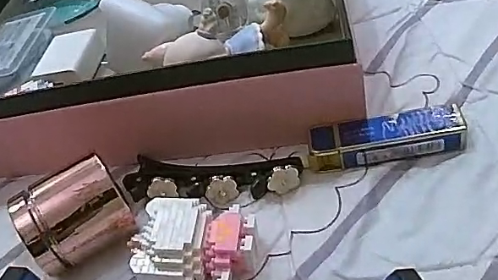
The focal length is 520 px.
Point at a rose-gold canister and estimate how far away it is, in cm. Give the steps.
Location: (70, 216)
Edges: (50, 175), (93, 254)
Apparent span = sqrt((93 - 50)^2 + (254 - 175)^2) = 90 px
True span ≈ 4.3 cm
Depth = focal length * true span / apparent span = 520 * 4.3 / 90 = 24.8 cm
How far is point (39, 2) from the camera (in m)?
0.427
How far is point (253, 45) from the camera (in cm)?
29.3
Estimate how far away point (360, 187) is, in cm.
23.9
